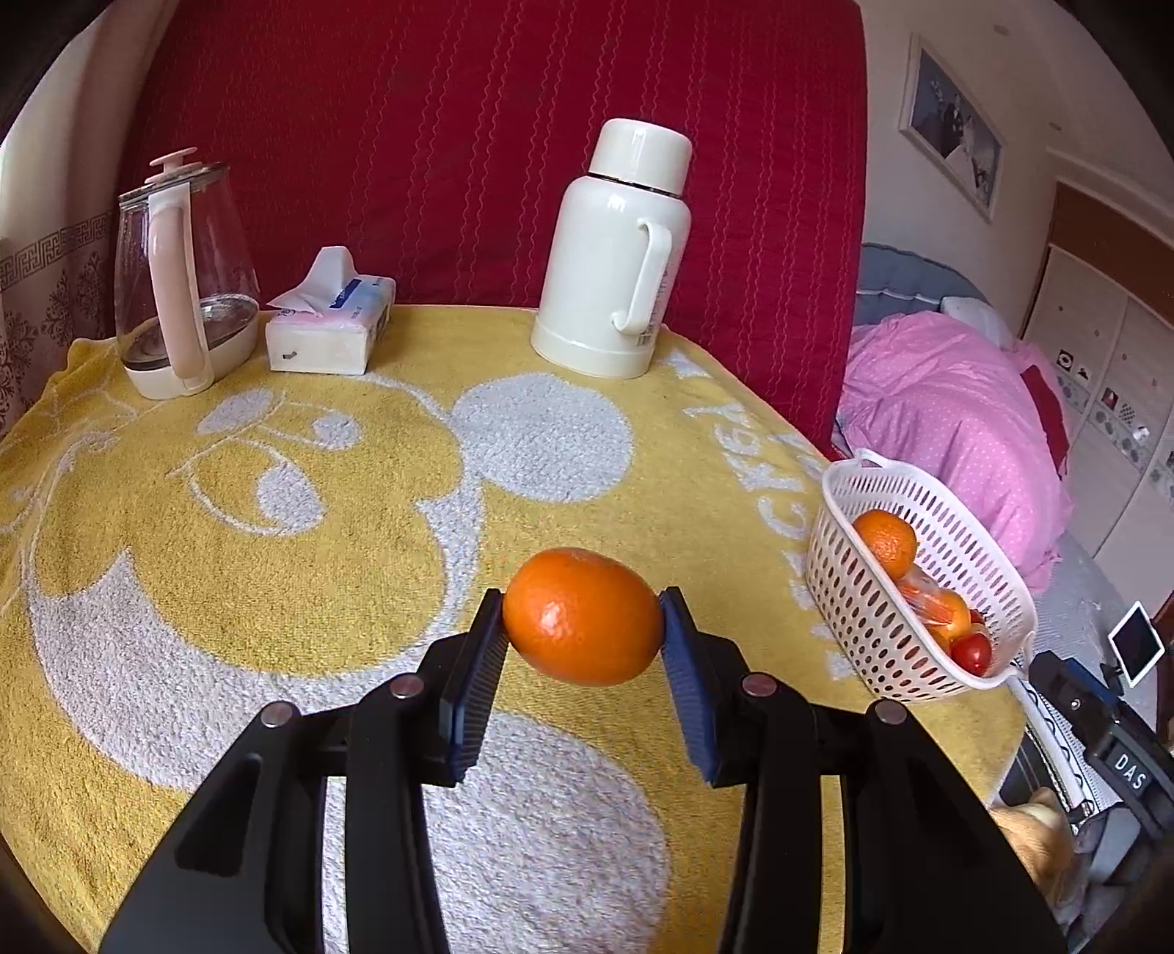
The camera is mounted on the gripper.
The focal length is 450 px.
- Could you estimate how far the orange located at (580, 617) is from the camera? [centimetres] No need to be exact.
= 10
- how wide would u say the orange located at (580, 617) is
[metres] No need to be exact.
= 0.04
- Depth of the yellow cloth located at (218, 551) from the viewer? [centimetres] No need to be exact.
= 18
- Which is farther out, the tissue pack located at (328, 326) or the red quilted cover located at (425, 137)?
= red quilted cover
